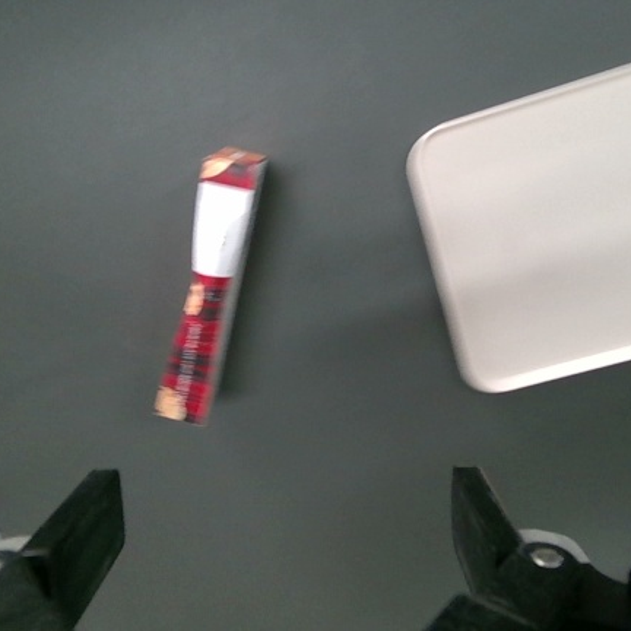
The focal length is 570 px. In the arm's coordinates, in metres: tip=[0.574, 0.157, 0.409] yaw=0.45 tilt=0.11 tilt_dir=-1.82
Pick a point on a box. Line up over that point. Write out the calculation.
Box: at (213, 288)
Spot straight below the gripper: (334, 251)
Error right in the image ~ -0.086 m
Error up in the image ~ -0.013 m
Image right, in the arm's axes = (cos(yaw), sin(yaw)) = (cos(0.45), sin(0.45)) = (0.900, 0.435)
Image up, in the arm's axes = (-sin(yaw), cos(yaw)) = (-0.435, 0.900)
Move = error right * image right + error up * image up = -0.086 * (0.900, 0.435) + (-0.013) * (-0.435, 0.900) = (-0.072, -0.049) m
Target = tip + move = (0.574, 0.157) + (-0.072, -0.049) = (0.502, 0.108) m
Distance to move = sqrt((-0.072)**2 + (-0.049)**2) = 0.087 m
Lined up to begin with (within 0.02 m)? 0.087 >= 0.02, so no
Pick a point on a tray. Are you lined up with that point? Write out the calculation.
Tray: at (625, 208)
Spot straight below the gripper: (334, 251)
Error right in the image ~ 0.244 m
Error up in the image ~ 0.038 m
Image right, in the arm's axes = (cos(yaw), sin(yaw)) = (cos(0.45), sin(0.45)) = (0.900, 0.435)
Image up, in the arm's axes = (-sin(yaw), cos(yaw)) = (-0.435, 0.900)
Move = error right * image right + error up * image up = 0.244 * (0.900, 0.435) + 0.038 * (-0.435, 0.900) = (0.203, 0.140) m
Target = tip + move = (0.574, 0.157) + (0.203, 0.140) = (0.777, 0.297) m
Distance to move = sqrt(0.203**2 + 0.140**2) = 0.247 m
Lined up (within 0.02 m)? 0.247 >= 0.02, so no
